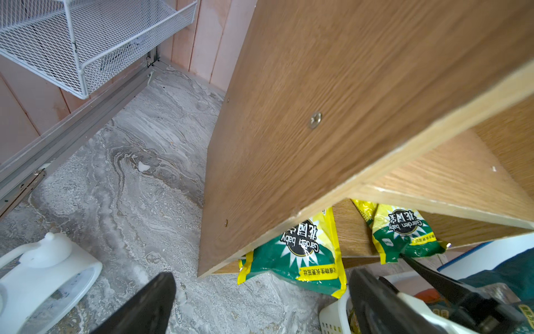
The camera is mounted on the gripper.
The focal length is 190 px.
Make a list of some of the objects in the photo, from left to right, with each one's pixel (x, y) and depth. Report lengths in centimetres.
green yellow plastic packet: [308, 255]; 18.4 cm
green yellow plastic packet: [396, 230]; 26.3 cm

